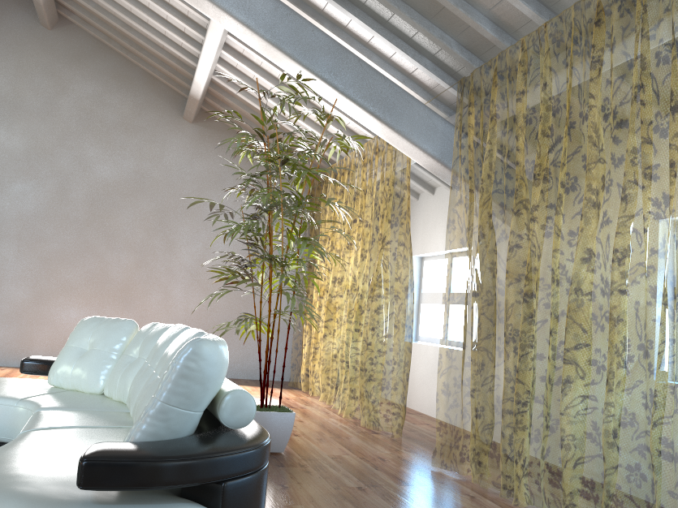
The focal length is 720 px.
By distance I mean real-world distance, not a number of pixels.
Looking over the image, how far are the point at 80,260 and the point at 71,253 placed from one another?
0.44 ft

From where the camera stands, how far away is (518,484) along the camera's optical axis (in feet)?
44.9

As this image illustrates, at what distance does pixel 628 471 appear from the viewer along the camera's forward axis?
7907 mm

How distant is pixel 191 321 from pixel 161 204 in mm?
1513

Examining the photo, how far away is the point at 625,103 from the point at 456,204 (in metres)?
3.82

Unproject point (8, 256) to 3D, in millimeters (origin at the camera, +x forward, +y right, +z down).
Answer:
(8545, -3894, 32)

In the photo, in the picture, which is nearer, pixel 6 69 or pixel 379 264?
pixel 6 69

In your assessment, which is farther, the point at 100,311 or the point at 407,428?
the point at 100,311

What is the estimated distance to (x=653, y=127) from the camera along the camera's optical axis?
839cm

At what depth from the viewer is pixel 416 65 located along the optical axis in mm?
5230

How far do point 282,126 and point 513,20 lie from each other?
4.35 metres

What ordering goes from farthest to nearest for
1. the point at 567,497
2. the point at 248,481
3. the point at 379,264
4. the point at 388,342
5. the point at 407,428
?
the point at 379,264
the point at 388,342
the point at 567,497
the point at 407,428
the point at 248,481

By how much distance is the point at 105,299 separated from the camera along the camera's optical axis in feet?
28.9

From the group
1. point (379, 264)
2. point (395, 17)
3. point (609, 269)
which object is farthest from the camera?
point (379, 264)

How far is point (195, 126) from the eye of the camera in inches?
364

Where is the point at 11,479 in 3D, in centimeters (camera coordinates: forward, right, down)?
(198, -89, 61)

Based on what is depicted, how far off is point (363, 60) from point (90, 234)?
5018 mm

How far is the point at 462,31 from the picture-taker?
4.65m

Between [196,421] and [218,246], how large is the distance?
282 inches

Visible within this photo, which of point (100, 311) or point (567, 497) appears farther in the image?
point (567, 497)

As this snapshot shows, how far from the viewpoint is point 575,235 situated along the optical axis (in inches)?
364

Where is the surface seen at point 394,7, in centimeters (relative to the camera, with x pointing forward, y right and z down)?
(470, 36, -162)

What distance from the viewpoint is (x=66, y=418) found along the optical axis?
2.94 metres
